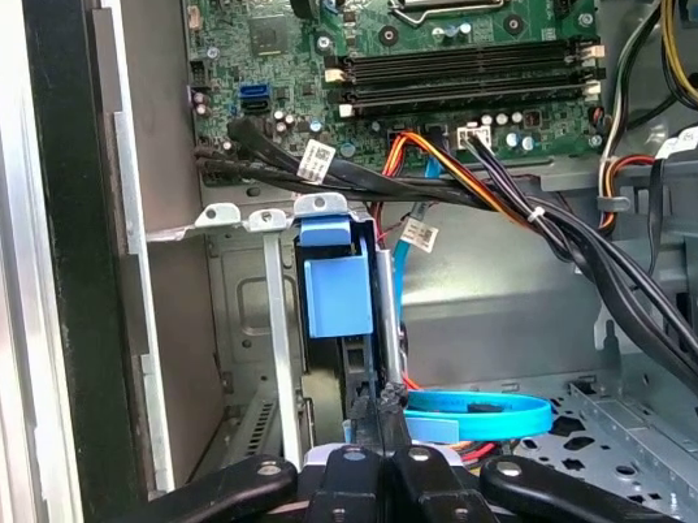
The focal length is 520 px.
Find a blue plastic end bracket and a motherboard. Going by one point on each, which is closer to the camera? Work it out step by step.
Blue plastic end bracket: pixel (338, 293), depth ≈ 17.2 cm
Motherboard: pixel (350, 22), depth ≈ 30.6 cm
Compare the depths: 17.2 < 30.6
Closer: blue plastic end bracket
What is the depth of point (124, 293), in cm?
15.8
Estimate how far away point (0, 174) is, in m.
0.327
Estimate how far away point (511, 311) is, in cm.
33.3
